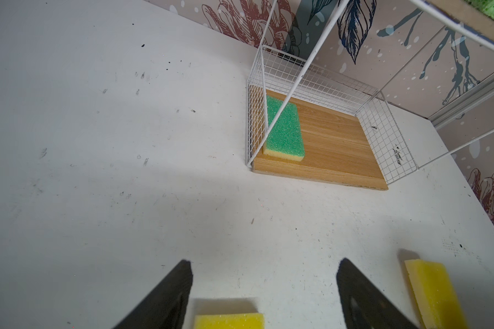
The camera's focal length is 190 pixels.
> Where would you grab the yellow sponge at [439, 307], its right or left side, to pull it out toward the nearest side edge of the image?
right
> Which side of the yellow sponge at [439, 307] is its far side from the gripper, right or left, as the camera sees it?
right
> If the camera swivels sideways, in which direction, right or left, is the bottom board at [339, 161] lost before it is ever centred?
left
